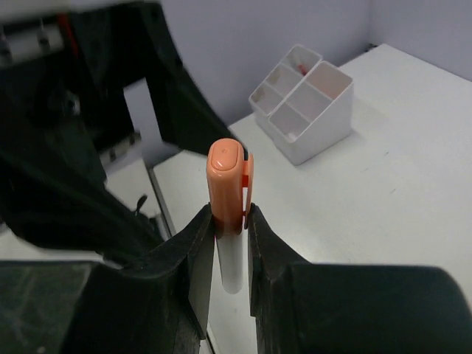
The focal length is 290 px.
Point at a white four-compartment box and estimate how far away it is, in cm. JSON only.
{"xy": [302, 102], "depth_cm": 58.2}
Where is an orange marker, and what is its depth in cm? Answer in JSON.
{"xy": [228, 172], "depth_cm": 10.9}
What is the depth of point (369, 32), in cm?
79.7
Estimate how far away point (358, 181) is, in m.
0.536
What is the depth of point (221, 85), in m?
0.706
